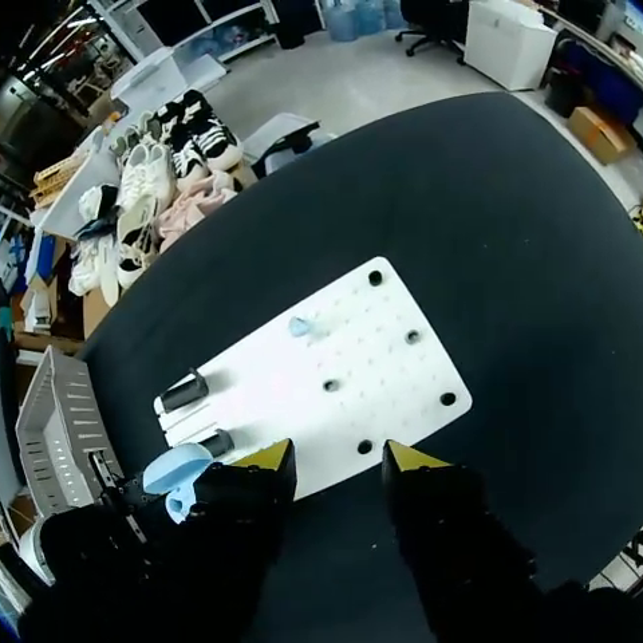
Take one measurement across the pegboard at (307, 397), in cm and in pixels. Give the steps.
Actual span: about 16.0 cm
Endpoints: (264, 325), (354, 475)
Span in the image = sqrt((354 - 264)^2 + (475 - 325)^2) = 175 px
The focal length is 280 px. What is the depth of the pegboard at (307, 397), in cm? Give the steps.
Depth = focal length * actual span / span in the image = 280 * 16.0 / 175 = 25.6 cm
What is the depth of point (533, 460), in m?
0.21
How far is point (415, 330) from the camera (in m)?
0.24
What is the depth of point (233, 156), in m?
0.59
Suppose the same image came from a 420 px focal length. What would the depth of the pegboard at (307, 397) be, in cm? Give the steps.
Depth = focal length * actual span / span in the image = 420 * 16.0 / 175 = 38.4 cm
